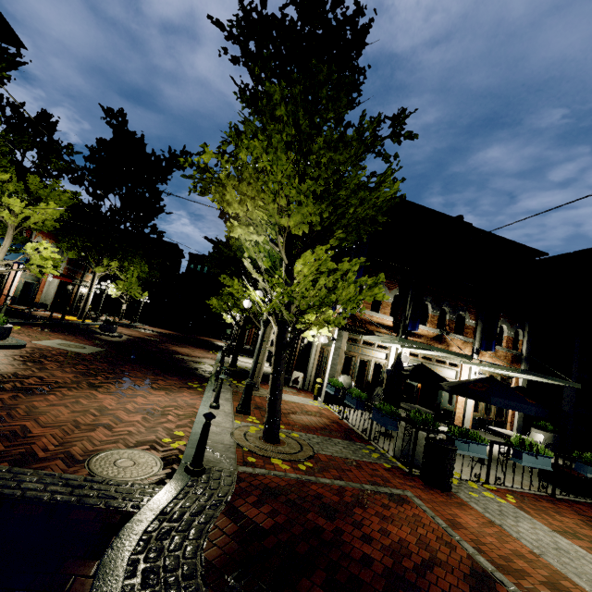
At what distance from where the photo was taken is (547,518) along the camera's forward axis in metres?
5.92

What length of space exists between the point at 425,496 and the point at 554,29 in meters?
124

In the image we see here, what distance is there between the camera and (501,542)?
14.9 ft

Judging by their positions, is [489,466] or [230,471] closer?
[230,471]

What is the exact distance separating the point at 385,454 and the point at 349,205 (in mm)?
6125

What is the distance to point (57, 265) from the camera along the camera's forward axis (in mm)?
15156

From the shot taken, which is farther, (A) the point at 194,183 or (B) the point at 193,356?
(B) the point at 193,356

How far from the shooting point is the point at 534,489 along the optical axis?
748cm

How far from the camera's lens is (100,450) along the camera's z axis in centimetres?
469

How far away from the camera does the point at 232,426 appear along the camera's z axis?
6.82m

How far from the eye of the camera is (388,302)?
45.0 ft

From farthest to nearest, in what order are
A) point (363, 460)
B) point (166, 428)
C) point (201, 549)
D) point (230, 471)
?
point (363, 460) → point (166, 428) → point (230, 471) → point (201, 549)

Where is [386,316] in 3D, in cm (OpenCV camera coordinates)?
(412, 95, 1352)

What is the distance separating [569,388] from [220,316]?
155ft

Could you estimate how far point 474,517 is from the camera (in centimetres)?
519

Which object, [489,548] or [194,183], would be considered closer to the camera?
[489,548]

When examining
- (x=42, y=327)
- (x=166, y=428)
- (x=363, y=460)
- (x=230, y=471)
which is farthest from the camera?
(x=42, y=327)

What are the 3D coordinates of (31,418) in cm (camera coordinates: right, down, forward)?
(-464, 215, 520)

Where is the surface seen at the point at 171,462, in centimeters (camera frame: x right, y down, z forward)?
(-204, 272, 484)

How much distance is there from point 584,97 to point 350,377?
115830mm

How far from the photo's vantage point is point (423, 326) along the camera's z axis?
13.9m

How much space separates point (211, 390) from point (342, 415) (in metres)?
4.60

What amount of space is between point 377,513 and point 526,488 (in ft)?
18.4
